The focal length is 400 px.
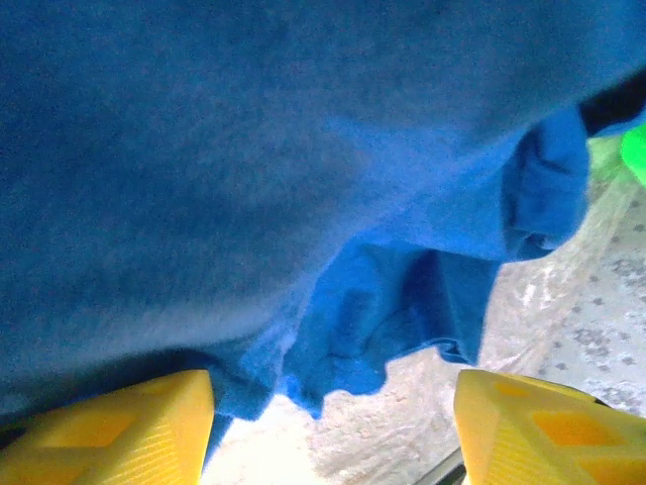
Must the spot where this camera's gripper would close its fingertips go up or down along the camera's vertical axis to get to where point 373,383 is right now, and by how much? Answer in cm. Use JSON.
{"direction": "down", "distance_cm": 2.2}

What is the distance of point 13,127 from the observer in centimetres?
6.6

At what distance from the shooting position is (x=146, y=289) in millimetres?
84

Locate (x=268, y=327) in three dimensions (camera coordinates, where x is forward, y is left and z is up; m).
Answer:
(0.110, 0.016, -0.023)

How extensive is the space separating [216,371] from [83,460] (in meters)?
0.045

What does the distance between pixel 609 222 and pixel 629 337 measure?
20.4cm

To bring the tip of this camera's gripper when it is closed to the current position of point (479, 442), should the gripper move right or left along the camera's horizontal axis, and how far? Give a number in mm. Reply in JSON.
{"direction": "right", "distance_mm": 29}

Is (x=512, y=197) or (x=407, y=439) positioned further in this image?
(x=407, y=439)

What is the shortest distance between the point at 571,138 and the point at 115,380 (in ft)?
0.549

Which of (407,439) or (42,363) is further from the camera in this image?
(407,439)

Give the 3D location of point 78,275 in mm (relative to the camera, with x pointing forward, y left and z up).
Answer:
(77, 49, -6)

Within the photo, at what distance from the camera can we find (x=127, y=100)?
73 millimetres

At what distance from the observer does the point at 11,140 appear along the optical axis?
6.6 cm

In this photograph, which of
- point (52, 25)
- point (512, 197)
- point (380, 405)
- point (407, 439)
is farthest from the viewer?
point (407, 439)

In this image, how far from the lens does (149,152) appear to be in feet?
0.257

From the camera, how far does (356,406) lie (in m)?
0.214

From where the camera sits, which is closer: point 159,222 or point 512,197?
point 159,222

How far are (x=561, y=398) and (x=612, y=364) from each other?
0.612 metres

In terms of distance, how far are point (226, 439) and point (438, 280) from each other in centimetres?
10.6

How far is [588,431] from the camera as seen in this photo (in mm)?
68

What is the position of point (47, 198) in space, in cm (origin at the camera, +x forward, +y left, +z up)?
(7.2, 5.1, 0.8)

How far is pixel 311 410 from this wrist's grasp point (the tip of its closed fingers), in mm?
72

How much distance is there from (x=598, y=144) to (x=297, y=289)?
0.294 meters

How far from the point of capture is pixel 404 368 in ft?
0.768

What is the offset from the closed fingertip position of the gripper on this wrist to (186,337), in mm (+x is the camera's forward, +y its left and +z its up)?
(0, 34, 13)

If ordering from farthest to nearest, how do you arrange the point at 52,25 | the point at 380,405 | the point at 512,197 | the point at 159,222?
1. the point at 380,405
2. the point at 512,197
3. the point at 159,222
4. the point at 52,25

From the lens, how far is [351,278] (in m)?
0.148
